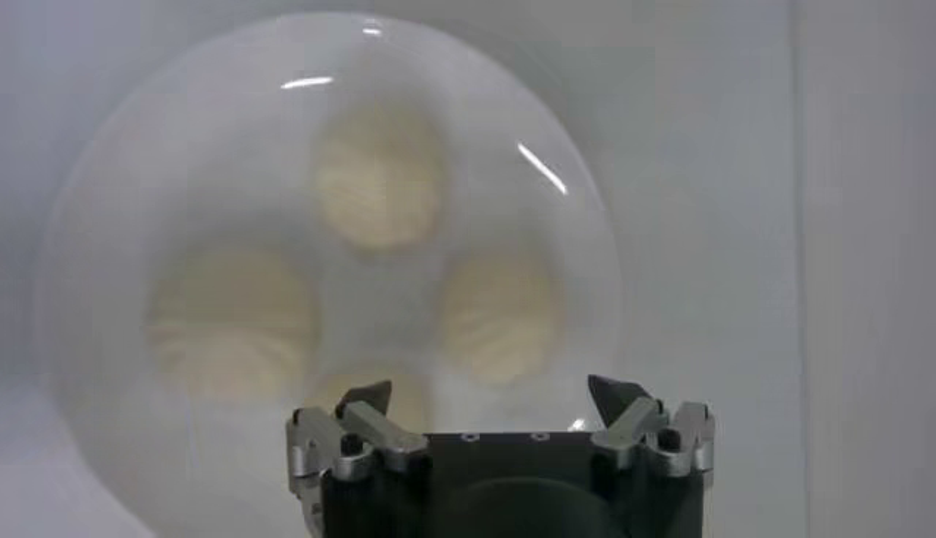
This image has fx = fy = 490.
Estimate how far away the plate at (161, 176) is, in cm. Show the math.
Real size ≈ 31.7 cm
Edges: (50, 369), (581, 159)
Size in the image = √((581 − 50)² + (369 − 159)²) = 571 px
Distance = focal length × real size / size in the image = 490 × 31.7 / 571 = 27.2 cm
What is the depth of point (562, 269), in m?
0.331
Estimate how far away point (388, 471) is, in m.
0.147
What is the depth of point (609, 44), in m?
0.371
